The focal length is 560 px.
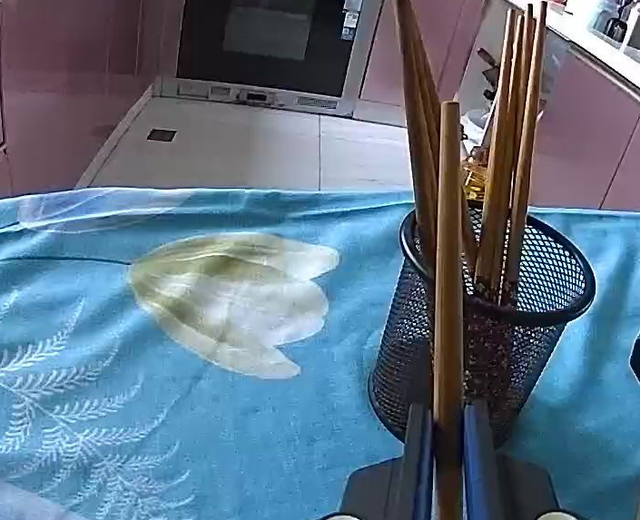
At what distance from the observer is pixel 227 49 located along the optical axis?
2.332 metres

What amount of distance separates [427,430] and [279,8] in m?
2.394

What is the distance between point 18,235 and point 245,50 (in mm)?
2193

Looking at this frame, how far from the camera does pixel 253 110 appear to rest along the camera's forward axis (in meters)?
2.456

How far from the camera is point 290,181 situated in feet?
6.518

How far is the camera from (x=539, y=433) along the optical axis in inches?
10.85

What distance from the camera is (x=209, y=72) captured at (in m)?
2.391

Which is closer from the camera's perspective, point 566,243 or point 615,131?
point 566,243

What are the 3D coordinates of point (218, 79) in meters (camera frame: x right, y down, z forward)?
(-0.483, -0.803, 2.412)

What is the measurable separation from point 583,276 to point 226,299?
20.1 centimetres

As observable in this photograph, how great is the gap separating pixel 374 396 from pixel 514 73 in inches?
7.20

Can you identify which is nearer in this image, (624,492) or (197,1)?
(624,492)

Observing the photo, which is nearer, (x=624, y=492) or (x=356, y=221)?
(x=624, y=492)

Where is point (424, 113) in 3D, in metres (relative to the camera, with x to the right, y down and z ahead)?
(0.046, -0.067, 0.246)

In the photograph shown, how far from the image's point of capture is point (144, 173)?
74.03 inches

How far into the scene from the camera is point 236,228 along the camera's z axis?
15.28 inches

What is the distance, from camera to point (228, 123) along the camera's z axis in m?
2.295

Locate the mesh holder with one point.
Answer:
(482, 327)
